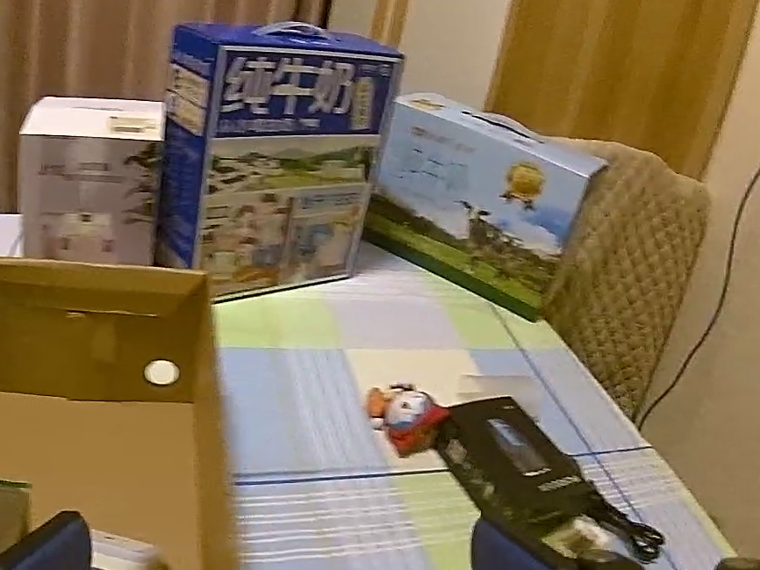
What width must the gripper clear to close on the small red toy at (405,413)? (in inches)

1.9 inches

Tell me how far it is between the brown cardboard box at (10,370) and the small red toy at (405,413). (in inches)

13.1 inches

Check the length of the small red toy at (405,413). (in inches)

2.9 inches

